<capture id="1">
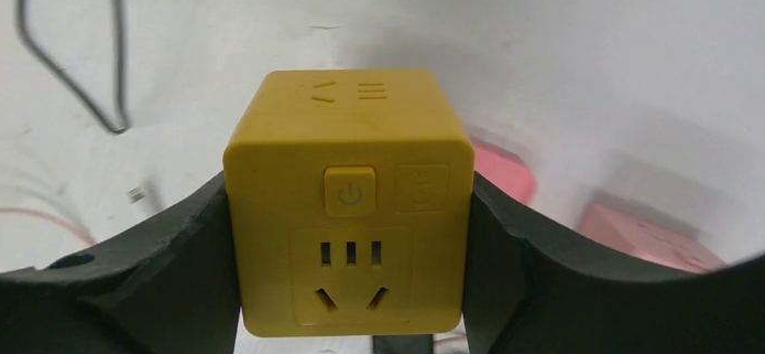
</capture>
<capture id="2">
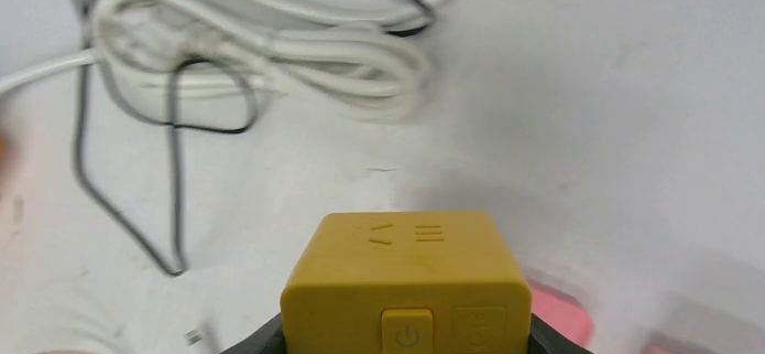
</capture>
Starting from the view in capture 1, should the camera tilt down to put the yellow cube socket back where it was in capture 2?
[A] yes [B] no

[B]

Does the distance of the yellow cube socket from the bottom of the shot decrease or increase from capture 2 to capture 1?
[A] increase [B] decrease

[A]

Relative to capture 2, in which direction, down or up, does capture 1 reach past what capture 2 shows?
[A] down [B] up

[A]

